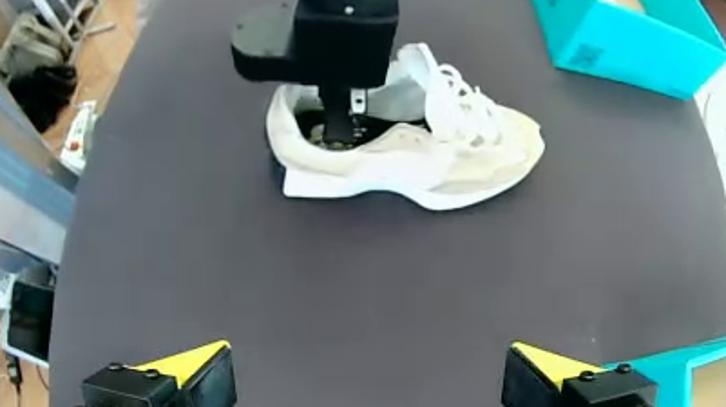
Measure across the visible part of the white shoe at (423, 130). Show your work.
True span ≈ 22.5 cm
Edges: (285, 172), (502, 107)
Apparent span = √((502 − 285)² + (172 − 107)²) = 227 px
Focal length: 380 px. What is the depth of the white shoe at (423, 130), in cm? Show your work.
Depth = focal length × true span / apparent span = 380 × 22.5 / 227 = 37.7 cm
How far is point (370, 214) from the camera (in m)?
0.396
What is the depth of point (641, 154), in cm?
44.1
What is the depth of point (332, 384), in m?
0.337
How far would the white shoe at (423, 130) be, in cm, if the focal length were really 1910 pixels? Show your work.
Depth = focal length × true span / apparent span = 1910 × 22.5 / 227 = 189.3 cm
